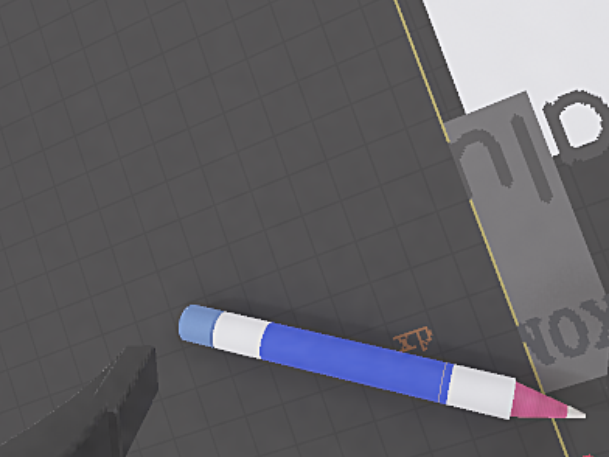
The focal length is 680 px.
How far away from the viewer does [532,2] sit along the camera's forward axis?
0.580ft

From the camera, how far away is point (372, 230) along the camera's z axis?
0.633 ft

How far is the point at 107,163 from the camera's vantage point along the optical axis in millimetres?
218

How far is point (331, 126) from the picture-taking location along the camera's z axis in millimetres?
195

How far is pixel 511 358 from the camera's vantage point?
0.182m

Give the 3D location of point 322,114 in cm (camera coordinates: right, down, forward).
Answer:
(0.5, -3.3, 19.6)

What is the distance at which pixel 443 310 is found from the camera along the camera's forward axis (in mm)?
188

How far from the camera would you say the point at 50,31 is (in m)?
0.223

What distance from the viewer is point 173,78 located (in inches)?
8.28

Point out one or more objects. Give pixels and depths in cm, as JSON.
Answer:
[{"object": "pen", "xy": [368, 364], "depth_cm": 18.4}]
